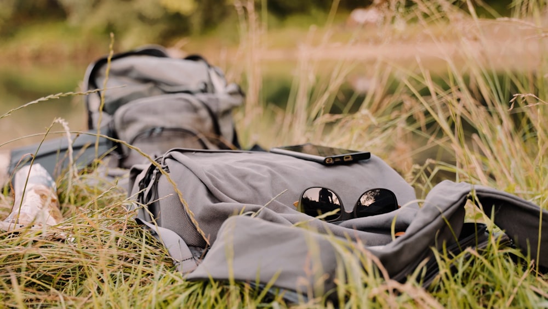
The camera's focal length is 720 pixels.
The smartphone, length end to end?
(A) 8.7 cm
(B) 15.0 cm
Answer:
B
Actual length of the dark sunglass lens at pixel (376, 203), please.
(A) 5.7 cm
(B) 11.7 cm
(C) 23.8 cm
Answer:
A
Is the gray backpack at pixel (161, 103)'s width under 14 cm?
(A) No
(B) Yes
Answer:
A
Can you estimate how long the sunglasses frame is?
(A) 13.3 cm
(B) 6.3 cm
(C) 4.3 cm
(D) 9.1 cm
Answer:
A
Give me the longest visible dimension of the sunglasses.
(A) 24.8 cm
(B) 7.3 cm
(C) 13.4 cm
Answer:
C
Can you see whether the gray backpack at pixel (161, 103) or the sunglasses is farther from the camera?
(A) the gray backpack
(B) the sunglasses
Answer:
A
